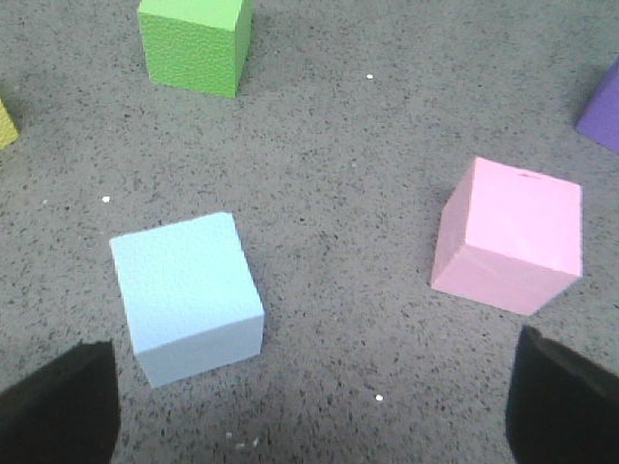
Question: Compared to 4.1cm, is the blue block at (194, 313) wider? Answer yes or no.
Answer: yes

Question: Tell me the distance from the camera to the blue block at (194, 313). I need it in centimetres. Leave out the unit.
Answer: 25.3

